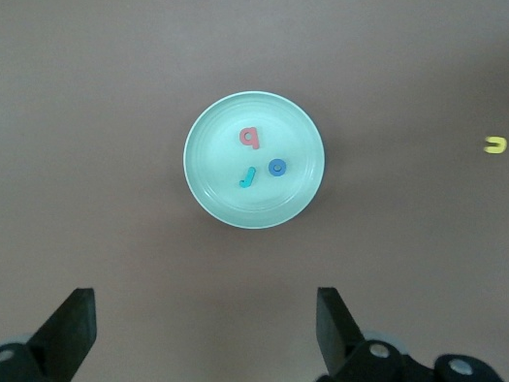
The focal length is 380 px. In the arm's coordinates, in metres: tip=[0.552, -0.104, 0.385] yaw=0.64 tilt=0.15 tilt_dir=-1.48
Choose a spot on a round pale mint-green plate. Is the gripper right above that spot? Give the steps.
Round pale mint-green plate: at (218, 161)
Spot straight below the gripper: (245, 139)
Offset right in the image ~ -0.039 m
Offset up in the image ~ -0.034 m
Image right, in the arm's axes = (cos(yaw), sin(yaw)) = (cos(0.64), sin(0.64)) = (0.802, 0.597)
Image up, in the arm's axes = (-sin(yaw), cos(yaw)) = (-0.597, 0.802)
Move = offset right * image right + offset up * image up = -0.039 * (0.802, 0.597) + (-0.034) * (-0.597, 0.802) = (-0.011, -0.051) m
Target = tip + move = (0.552, -0.104) + (-0.011, -0.051) = (0.541, -0.155) m
Length of the move = sqrt((-0.011)**2 + (-0.051)**2) = 0.052 m
Lined up (within 0.02 m)? 0.052 >= 0.02, so no
